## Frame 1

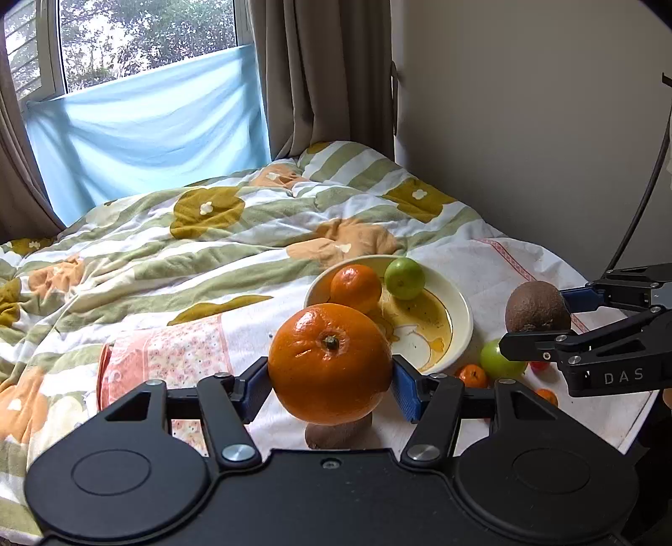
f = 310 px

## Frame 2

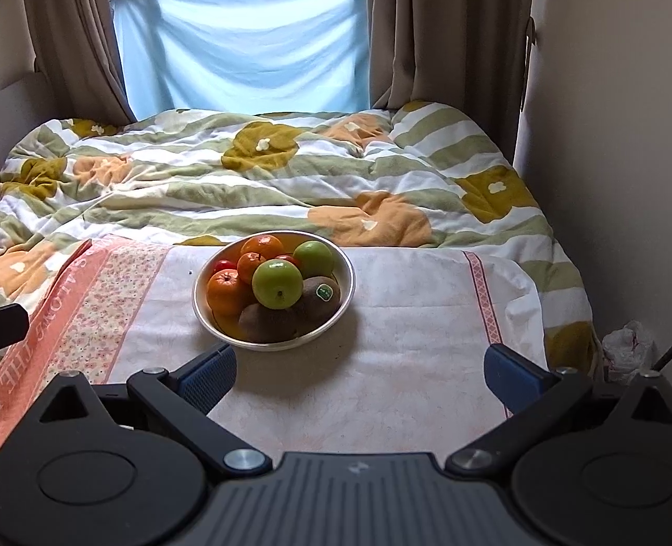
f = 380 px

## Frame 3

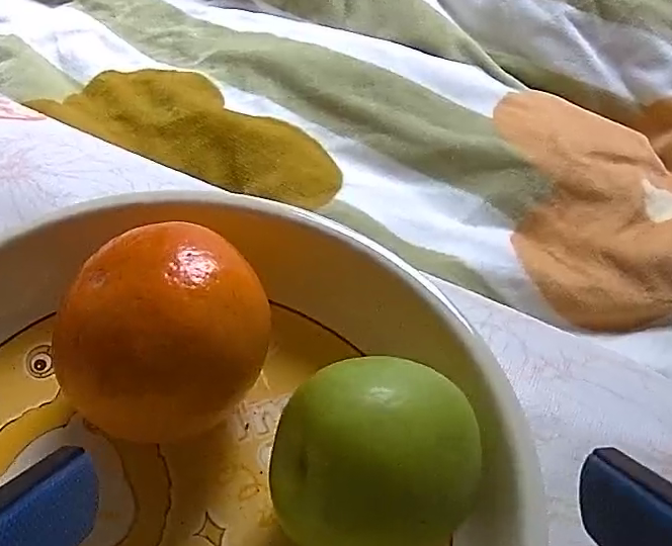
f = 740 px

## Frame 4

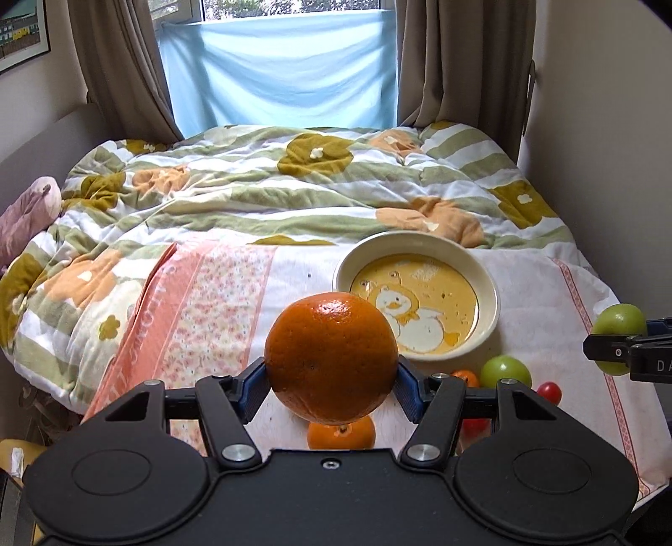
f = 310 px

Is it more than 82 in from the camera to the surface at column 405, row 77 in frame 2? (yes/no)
No.
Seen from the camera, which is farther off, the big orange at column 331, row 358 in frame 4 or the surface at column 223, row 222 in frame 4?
The surface at column 223, row 222 in frame 4.
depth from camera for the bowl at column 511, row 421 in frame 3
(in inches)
7.3 in.
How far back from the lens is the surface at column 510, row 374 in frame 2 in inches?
4.3 in.
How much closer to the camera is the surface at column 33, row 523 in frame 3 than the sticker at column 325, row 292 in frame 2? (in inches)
13.1 in.
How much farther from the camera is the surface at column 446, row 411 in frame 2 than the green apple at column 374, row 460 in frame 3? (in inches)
8.0 in.
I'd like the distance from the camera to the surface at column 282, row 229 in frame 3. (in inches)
9.0 in.
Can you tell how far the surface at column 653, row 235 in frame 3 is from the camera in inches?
19.5 in.
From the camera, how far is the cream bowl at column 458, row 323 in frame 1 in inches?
13.8 in.
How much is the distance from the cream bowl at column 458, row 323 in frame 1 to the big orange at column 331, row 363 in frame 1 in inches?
10.9 in.
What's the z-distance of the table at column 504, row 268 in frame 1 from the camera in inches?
17.8 in.
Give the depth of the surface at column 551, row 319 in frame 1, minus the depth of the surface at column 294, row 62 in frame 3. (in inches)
-17.5 in.
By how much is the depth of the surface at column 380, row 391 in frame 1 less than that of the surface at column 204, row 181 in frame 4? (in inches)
32.4 in.
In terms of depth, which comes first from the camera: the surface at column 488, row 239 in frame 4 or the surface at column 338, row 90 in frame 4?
The surface at column 488, row 239 in frame 4.
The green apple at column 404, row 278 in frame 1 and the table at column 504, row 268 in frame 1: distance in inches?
8.2 in.
